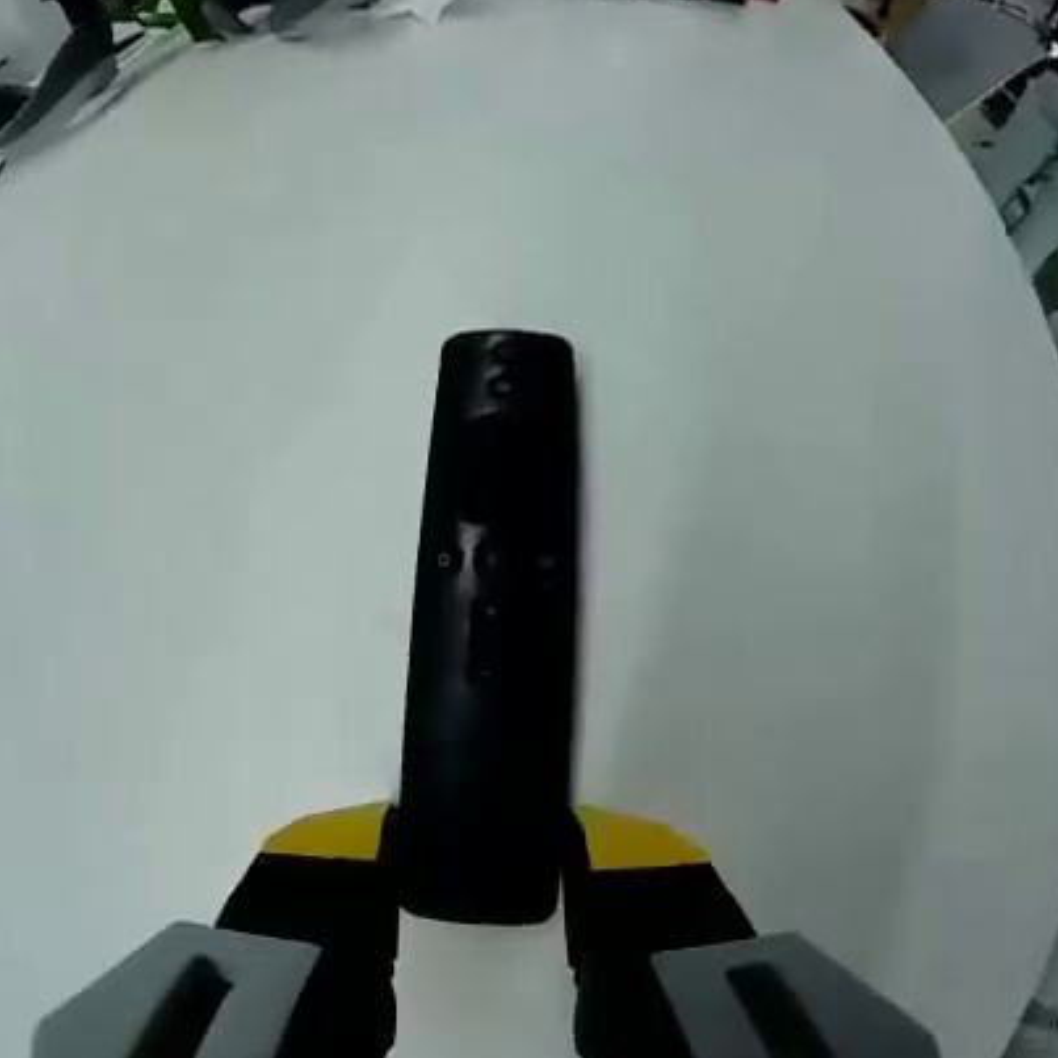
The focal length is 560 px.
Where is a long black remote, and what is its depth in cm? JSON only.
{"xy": [479, 823], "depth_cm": 10.3}
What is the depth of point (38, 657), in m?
0.14
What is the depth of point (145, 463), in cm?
15.8
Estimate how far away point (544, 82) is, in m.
0.22
